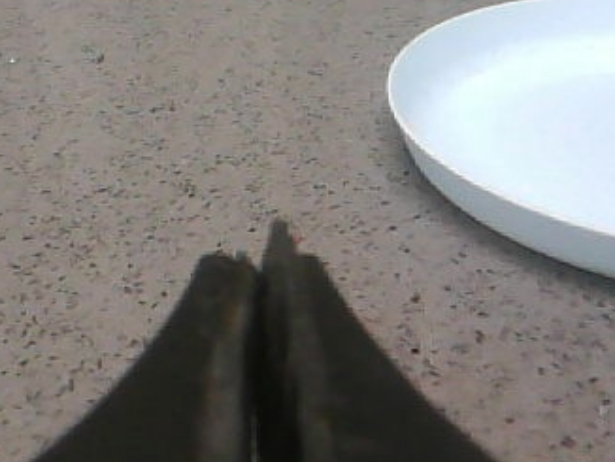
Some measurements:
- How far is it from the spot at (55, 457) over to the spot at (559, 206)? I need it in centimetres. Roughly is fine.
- 23 cm
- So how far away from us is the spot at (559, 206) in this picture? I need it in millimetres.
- 281 mm
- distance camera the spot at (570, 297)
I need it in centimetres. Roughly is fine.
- 25 cm
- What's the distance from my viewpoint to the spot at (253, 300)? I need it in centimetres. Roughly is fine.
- 11 cm
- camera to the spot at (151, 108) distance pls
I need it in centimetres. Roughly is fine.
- 34 cm
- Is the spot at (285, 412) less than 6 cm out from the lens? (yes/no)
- No
